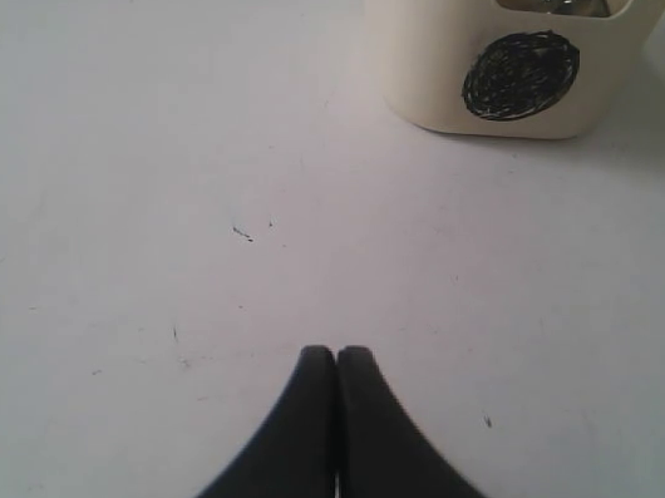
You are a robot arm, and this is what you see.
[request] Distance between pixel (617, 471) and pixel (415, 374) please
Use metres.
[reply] I'd say 0.087 m.
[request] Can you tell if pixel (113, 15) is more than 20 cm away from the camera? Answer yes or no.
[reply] yes
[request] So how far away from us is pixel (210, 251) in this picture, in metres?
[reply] Roughly 0.310 m.
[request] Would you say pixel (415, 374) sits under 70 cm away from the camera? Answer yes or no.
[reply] yes
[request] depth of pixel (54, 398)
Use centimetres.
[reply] Approximately 24.3 cm.
